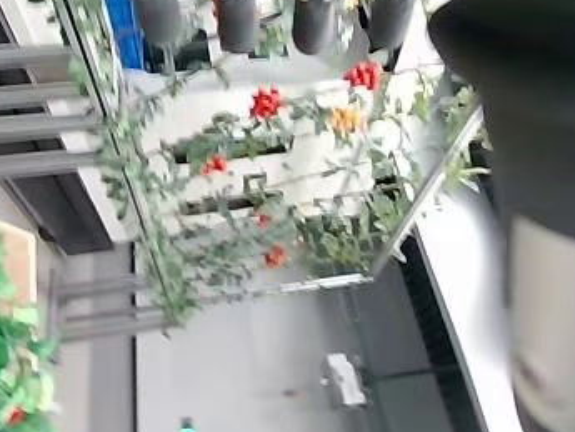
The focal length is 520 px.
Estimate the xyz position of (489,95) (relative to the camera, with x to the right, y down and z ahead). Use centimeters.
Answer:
(2.8, -1.7, 7.2)

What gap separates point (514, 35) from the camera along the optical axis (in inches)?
2.48

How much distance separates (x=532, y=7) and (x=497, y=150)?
0.083 feet

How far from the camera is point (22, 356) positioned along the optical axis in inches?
18.99

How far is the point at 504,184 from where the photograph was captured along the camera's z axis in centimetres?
8.6

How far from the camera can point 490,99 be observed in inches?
2.81

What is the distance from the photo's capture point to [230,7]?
0.18 metres

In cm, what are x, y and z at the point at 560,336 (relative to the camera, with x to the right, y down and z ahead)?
(5.4, 2.4, 10.3)

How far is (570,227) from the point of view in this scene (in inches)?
3.07

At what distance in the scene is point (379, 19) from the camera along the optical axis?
0.17 metres

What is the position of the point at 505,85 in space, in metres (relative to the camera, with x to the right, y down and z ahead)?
(0.028, -0.017, 0.067)

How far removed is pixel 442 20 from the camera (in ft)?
0.24

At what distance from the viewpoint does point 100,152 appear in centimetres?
117.5
